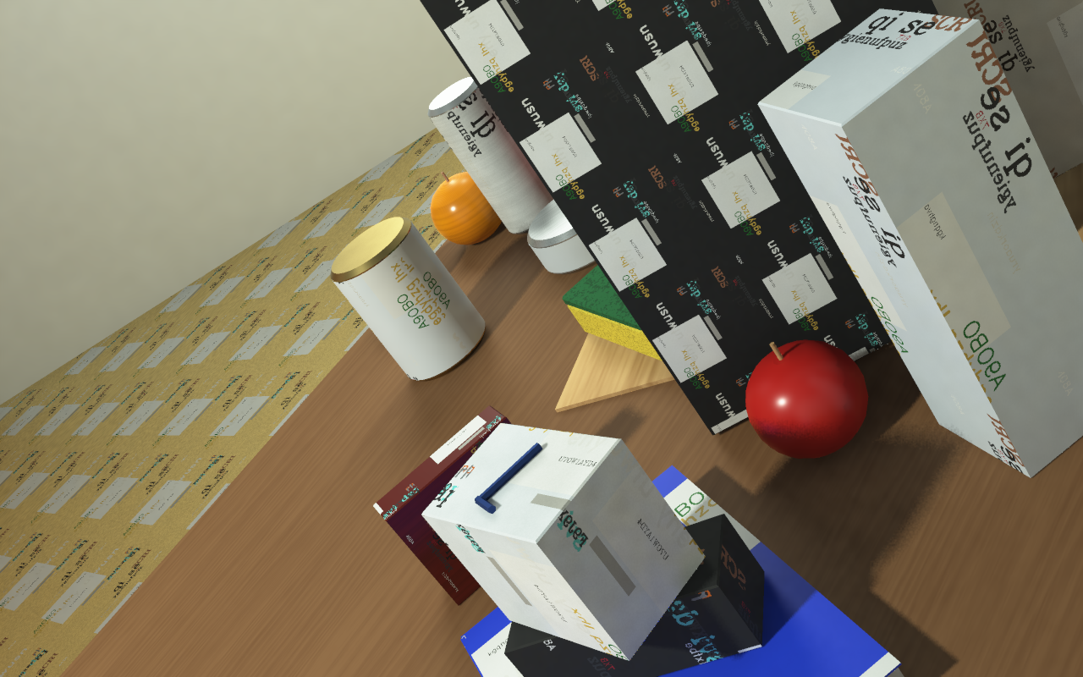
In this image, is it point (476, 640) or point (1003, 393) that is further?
point (476, 640)

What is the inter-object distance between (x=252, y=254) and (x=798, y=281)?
3788mm

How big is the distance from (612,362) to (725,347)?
16.7cm

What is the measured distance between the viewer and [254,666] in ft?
2.695

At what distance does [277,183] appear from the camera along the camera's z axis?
14.136 feet

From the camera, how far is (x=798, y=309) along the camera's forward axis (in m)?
0.694

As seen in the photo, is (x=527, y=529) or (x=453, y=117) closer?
(x=527, y=529)

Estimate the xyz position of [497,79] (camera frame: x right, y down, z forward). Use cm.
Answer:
(-2.1, -12.4, 62.9)

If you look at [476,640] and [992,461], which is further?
[476,640]

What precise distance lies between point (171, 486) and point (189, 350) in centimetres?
83.1

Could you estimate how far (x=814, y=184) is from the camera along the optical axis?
561mm

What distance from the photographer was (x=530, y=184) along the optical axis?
1.107m

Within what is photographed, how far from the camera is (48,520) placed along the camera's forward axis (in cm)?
341.1

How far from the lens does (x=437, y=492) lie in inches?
28.53

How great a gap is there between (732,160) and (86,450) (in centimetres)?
335.1

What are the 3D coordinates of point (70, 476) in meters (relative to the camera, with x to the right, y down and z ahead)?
(-1.290, 0.379, 3.582)

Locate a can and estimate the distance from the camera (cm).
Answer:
[409,299], 96.5 cm

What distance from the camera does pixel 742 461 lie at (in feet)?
2.305
